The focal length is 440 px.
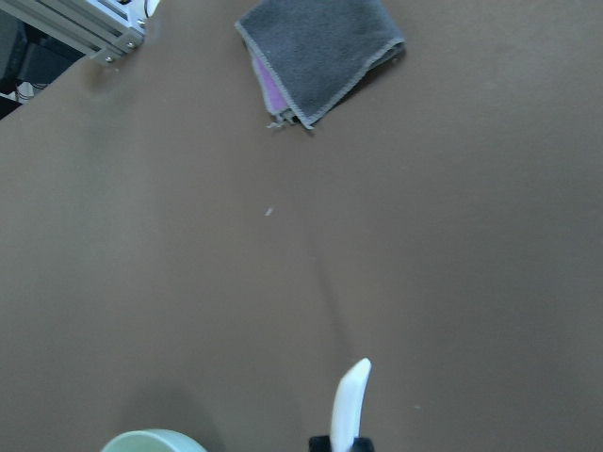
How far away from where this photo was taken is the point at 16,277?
54.0 centimetres

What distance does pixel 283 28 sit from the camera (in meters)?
0.391

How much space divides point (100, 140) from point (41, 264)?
0.167 meters

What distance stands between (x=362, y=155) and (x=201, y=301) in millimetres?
204

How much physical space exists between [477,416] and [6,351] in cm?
53.9

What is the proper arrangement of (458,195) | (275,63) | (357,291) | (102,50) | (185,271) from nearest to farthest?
(458,195) → (357,291) → (275,63) → (185,271) → (102,50)

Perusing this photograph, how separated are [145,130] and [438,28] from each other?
1.015ft

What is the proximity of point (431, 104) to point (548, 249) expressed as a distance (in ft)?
0.452

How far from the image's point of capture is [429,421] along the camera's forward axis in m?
0.318

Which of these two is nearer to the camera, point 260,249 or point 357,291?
point 357,291

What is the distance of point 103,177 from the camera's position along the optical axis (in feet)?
1.613

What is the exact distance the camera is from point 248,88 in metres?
0.418

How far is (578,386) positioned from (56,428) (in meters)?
0.510

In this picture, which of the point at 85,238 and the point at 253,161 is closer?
the point at 253,161

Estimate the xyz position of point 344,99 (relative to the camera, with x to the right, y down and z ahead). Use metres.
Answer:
(0.036, -0.108, 0.374)

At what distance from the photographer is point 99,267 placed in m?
0.479

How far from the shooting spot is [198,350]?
1.350ft

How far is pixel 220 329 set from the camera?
0.404 meters

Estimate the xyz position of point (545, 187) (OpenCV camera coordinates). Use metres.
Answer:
(0.168, -0.026, 0.302)

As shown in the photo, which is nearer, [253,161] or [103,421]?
[253,161]

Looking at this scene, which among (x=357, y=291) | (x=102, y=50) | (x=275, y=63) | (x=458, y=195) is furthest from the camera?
(x=102, y=50)

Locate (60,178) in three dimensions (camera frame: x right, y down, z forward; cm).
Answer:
(-29.1, -5.6, 52.3)

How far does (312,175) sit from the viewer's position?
0.380 metres
